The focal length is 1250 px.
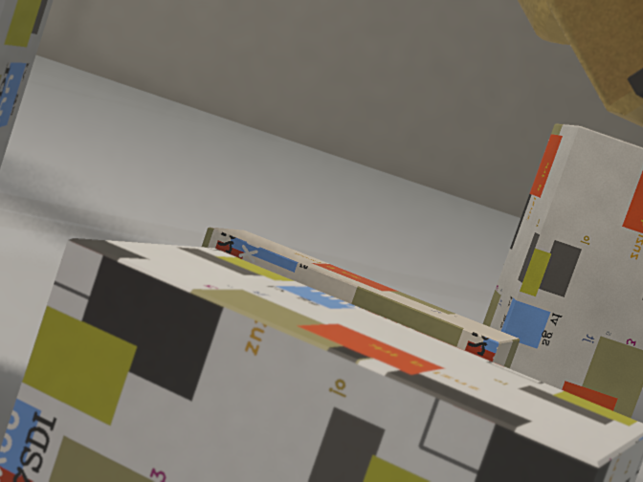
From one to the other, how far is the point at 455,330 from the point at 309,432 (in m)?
0.403

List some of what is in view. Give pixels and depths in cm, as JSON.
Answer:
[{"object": "box", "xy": [596, 266], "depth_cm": 75.5}]

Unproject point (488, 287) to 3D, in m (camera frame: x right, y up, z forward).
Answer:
(0.176, -0.049, 1.324)

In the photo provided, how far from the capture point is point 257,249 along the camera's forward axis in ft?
2.306

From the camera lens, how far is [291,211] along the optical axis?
4.648ft

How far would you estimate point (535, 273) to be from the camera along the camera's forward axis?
755 millimetres

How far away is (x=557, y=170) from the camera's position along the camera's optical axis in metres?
0.763

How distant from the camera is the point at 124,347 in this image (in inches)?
11.04

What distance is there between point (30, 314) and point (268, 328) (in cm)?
27.8

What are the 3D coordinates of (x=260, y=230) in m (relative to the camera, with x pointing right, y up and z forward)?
(-0.054, 0.009, 1.120)

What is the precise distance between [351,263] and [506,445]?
2.838ft

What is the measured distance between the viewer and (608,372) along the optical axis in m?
0.763

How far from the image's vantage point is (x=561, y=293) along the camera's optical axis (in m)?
0.757

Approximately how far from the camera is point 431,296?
3.492 ft
